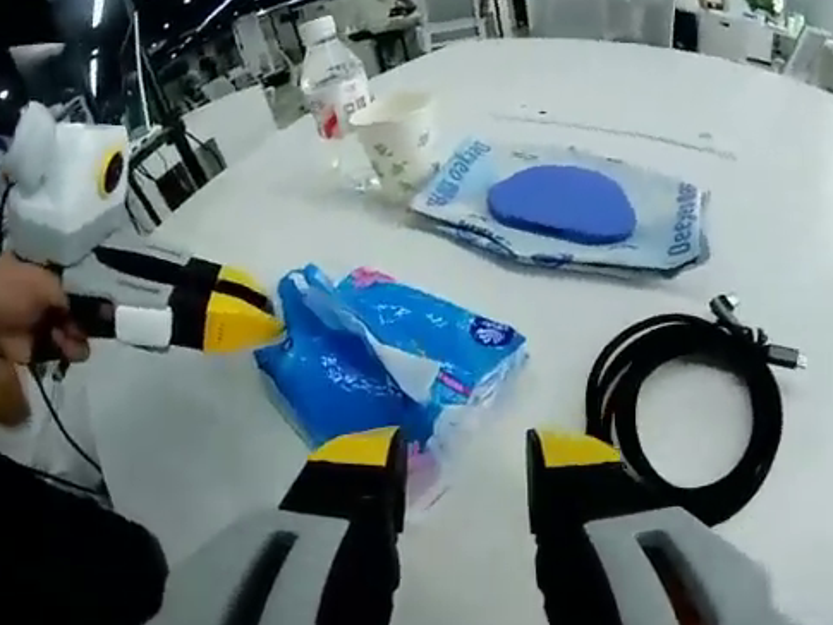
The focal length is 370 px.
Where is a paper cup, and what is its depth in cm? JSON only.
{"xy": [395, 126], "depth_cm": 26.5}
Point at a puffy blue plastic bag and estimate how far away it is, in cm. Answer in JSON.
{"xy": [376, 352], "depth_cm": 15.6}
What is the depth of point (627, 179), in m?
0.261
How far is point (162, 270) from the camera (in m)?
0.160
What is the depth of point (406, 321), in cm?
18.3
